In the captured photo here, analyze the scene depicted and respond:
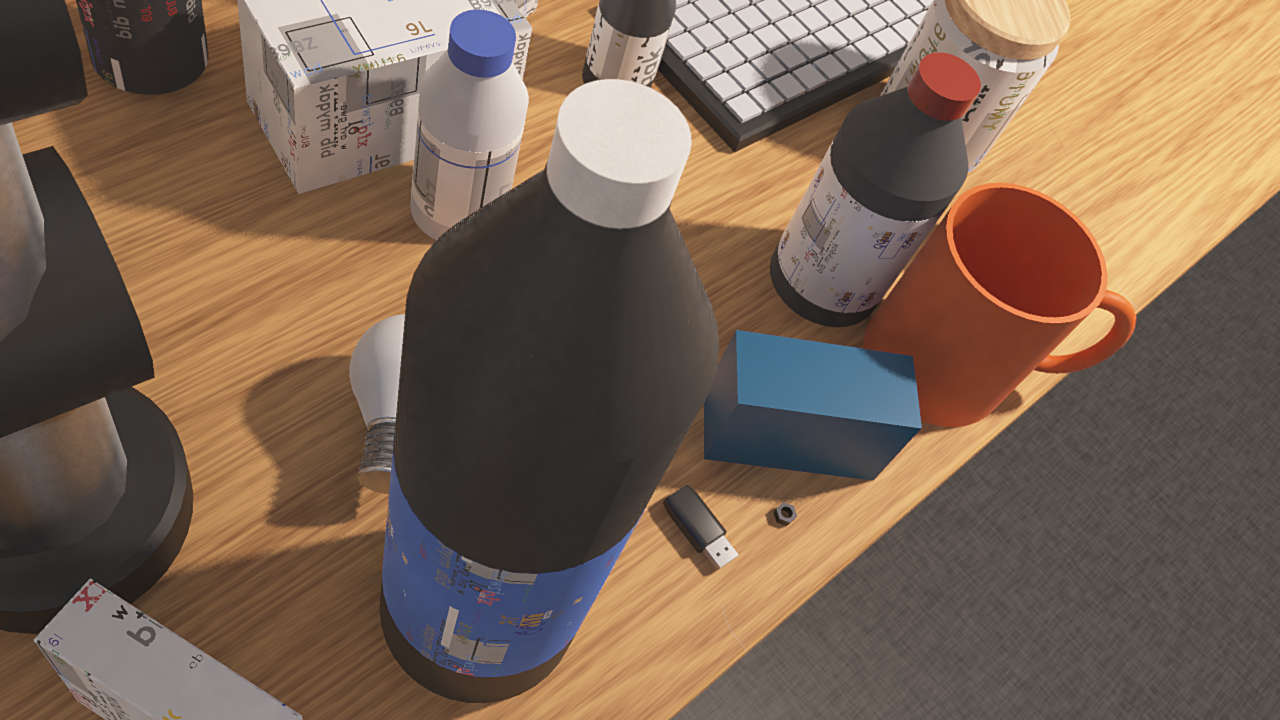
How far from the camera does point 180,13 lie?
1.883 ft

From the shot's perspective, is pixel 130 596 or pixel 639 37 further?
pixel 639 37

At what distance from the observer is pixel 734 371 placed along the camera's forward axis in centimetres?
53.7

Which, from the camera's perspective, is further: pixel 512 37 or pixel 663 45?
pixel 663 45

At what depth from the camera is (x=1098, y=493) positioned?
1778 millimetres

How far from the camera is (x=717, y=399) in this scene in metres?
0.562

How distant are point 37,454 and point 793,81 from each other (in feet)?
1.589

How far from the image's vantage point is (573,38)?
0.707 meters

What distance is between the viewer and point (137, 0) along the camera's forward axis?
552mm

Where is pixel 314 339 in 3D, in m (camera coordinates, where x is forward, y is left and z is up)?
(0.558, 0.160, 0.010)

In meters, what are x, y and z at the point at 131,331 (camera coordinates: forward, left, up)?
(0.350, 0.157, 0.009)

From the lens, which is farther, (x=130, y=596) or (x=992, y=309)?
(x=992, y=309)

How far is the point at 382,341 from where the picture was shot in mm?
508

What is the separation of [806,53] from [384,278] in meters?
0.314

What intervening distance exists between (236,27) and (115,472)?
31.3 cm

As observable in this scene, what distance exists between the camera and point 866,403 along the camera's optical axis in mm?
539

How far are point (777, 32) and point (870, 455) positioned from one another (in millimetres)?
305

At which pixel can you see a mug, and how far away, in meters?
(982, 331), 0.544 meters

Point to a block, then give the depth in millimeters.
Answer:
[810,406], 531 millimeters
